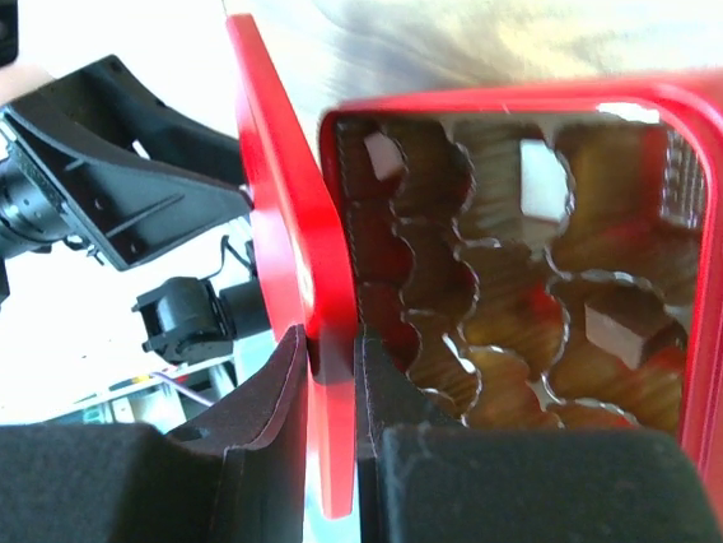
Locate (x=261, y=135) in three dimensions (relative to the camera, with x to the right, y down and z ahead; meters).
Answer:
(-0.033, -0.045, 0.163)

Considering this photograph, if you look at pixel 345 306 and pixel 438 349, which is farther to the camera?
pixel 438 349

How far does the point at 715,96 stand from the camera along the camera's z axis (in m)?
0.097

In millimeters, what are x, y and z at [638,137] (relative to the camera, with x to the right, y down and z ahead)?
(85, -41, 153)

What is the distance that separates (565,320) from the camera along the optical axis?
0.157 m

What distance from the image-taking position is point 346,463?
17.2cm

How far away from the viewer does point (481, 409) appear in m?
0.215

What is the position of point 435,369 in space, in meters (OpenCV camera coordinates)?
(0.036, 0.047, 0.242)

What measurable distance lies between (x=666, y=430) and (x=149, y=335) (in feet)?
1.574

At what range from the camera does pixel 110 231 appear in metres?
0.264

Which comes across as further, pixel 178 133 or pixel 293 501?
pixel 178 133

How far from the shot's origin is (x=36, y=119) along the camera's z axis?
0.772 ft

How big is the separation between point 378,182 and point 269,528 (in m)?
0.196

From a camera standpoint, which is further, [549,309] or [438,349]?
[438,349]

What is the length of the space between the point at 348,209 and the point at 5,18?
200mm

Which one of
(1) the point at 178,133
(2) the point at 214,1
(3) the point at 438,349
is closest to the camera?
(3) the point at 438,349

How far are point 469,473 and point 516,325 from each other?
0.176 metres

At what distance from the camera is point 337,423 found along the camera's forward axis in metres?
0.156

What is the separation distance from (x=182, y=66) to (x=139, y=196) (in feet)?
1.611

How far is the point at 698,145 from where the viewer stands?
3.66 inches

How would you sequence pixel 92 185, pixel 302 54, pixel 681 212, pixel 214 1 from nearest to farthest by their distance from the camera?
pixel 681 212 < pixel 92 185 < pixel 302 54 < pixel 214 1

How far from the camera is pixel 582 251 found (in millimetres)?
142

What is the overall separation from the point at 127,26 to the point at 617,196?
66.2 cm
